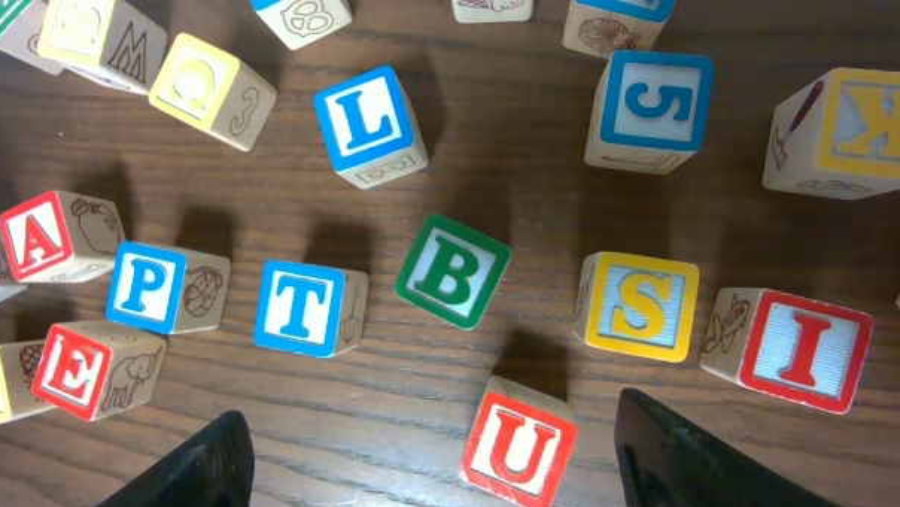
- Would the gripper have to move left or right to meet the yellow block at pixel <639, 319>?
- Right
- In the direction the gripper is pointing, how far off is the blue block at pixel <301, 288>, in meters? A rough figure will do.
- 0.08 meters
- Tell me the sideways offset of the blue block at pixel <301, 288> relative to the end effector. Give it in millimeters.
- Left 40 millimeters
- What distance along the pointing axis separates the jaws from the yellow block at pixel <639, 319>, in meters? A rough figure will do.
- 0.06 meters
